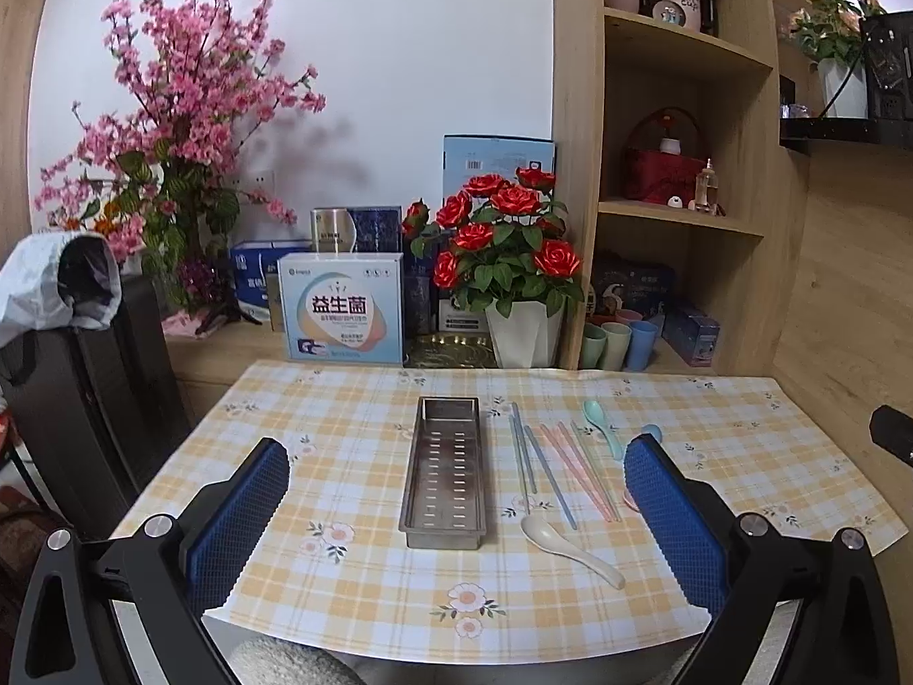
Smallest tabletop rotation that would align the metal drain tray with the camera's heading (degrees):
0
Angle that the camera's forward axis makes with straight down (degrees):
65
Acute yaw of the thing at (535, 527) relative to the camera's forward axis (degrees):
39
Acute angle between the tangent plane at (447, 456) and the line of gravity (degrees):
90
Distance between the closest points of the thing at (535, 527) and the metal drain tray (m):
0.050
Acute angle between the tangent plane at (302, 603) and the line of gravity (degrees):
90
